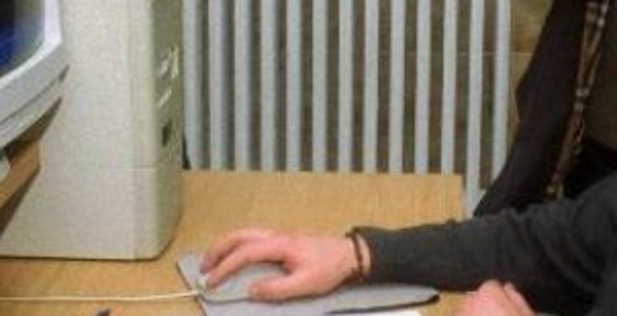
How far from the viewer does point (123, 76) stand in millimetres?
1749

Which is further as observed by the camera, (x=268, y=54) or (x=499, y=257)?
(x=268, y=54)

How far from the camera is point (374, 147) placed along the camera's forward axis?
3.43 m

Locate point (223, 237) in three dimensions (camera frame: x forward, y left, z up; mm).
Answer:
(1812, 99, -94)

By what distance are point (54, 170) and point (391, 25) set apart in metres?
1.64

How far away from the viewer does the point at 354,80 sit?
11.2 ft

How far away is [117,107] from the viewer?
1760 mm

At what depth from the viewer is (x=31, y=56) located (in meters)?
1.61

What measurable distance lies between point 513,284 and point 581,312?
121 mm

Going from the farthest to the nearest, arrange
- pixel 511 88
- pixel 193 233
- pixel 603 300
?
1. pixel 511 88
2. pixel 193 233
3. pixel 603 300

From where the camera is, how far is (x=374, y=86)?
3370mm

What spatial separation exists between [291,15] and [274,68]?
0.13 meters

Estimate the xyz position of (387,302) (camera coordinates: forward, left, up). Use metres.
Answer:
(1.66, -0.08, -0.16)

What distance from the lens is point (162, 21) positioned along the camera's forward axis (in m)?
1.79

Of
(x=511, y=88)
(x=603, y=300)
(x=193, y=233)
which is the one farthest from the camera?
(x=511, y=88)

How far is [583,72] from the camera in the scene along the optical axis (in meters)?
2.39

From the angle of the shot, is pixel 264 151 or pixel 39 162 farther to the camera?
pixel 264 151

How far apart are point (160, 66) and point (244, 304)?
31 cm

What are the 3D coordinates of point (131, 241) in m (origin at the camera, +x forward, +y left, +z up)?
(1.80, 0.21, -0.10)

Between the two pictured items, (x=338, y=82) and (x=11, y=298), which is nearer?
(x=11, y=298)

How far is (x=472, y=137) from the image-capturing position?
3370mm

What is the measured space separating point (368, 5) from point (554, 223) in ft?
5.34

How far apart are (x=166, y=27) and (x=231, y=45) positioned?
1.61m
